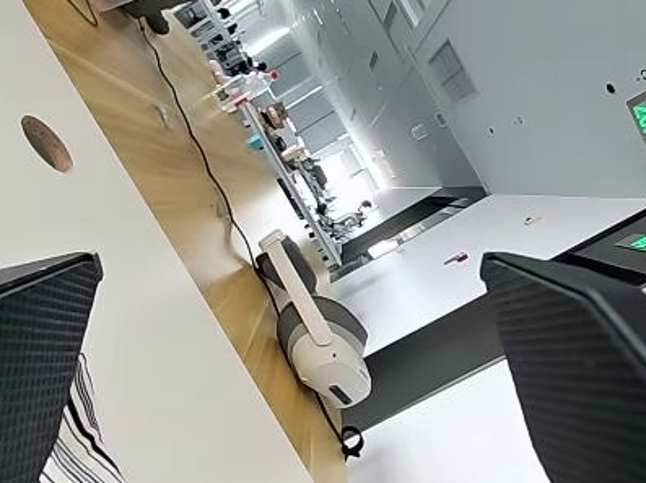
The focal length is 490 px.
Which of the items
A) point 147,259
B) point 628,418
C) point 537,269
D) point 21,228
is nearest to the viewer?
point 628,418

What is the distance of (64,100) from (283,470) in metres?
0.388

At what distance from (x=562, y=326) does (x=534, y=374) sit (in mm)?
14

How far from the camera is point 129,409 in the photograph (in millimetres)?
281

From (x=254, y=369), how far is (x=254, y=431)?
0.103m

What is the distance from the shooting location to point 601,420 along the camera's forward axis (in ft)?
0.227

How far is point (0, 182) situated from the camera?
0.923 ft

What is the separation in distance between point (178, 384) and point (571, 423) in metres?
0.319

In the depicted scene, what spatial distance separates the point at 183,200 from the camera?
62.0 cm

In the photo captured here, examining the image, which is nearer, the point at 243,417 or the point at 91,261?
the point at 91,261

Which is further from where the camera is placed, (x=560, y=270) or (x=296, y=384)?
(x=296, y=384)

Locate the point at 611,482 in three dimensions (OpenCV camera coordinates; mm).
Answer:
(38, 32, 68)

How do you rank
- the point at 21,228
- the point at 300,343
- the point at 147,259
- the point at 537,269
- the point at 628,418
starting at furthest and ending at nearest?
the point at 300,343, the point at 147,259, the point at 21,228, the point at 537,269, the point at 628,418

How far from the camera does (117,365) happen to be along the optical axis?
0.962 feet

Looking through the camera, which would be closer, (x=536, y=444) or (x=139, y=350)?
(x=536, y=444)

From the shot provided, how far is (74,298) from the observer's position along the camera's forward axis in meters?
0.092

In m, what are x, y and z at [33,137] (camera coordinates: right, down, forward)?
(-0.208, -0.075, 0.344)

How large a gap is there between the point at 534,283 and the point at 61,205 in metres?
0.327

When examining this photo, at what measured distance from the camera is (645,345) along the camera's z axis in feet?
0.207

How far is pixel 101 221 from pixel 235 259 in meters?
0.341

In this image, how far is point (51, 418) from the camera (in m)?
0.084

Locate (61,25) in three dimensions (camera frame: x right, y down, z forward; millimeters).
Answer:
(-297, -246, 545)

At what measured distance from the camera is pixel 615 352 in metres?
0.066
